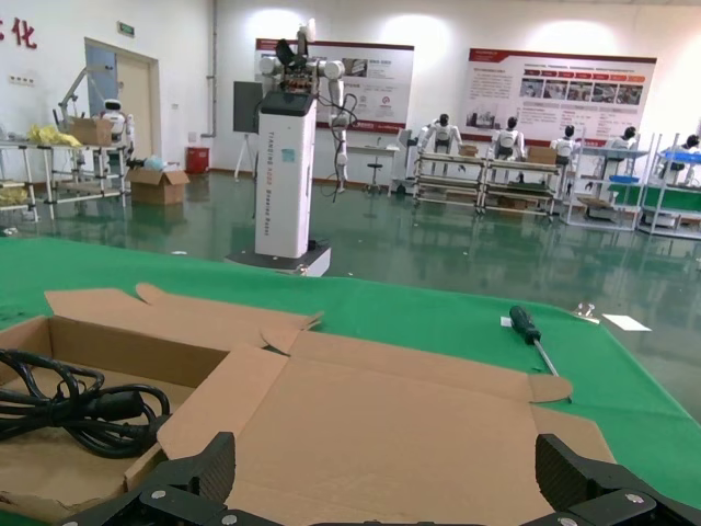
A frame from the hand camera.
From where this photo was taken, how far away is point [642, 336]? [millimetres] 2631
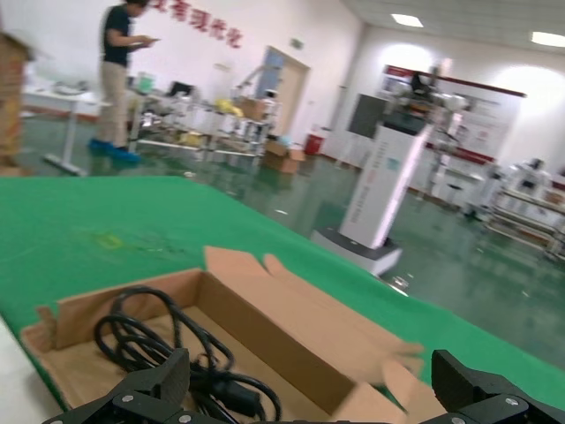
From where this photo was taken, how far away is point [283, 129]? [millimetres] 6645
